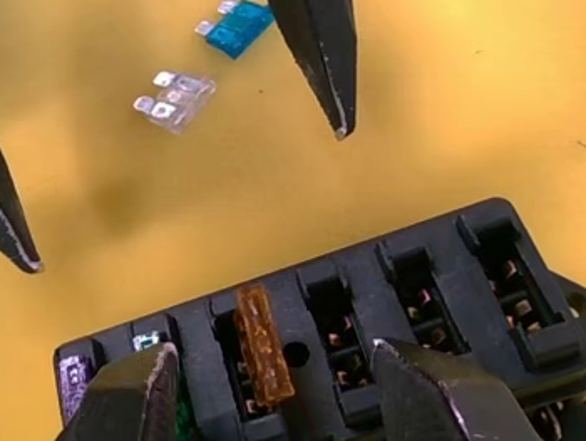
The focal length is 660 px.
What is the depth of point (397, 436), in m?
0.10
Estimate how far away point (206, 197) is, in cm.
16.8
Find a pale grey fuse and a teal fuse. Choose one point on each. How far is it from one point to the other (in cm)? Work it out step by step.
Pale grey fuse: at (176, 96), depth: about 18.6 cm
Teal fuse: at (235, 24), depth: about 18.8 cm
Gap in the image plane: about 2.7 cm
Depth gap = 18.8 - 18.6 = 0.2 cm
Total distance = sqrt(gap in the image plane^2 + depth gap^2) = sqrt(2.7^2 + 0.2^2) = 2.7 cm
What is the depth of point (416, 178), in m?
0.15
